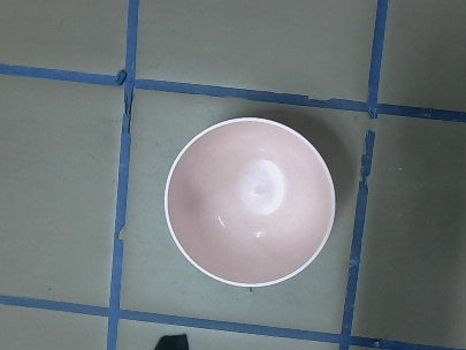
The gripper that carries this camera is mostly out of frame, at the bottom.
What's the distance between the gripper's fingertips and the pink bowl seen at column 249, row 199 (cm)? Tell me briefly.
Close to 36.8 centimetres.

